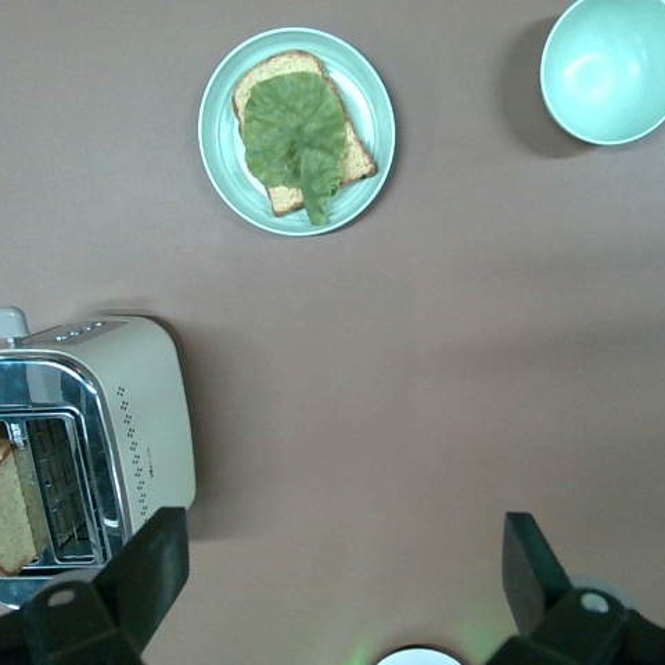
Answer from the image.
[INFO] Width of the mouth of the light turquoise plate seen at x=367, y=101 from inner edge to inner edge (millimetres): 189
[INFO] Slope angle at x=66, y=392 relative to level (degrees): 4
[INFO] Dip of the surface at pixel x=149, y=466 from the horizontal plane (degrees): 89
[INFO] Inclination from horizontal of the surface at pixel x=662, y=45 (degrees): 57
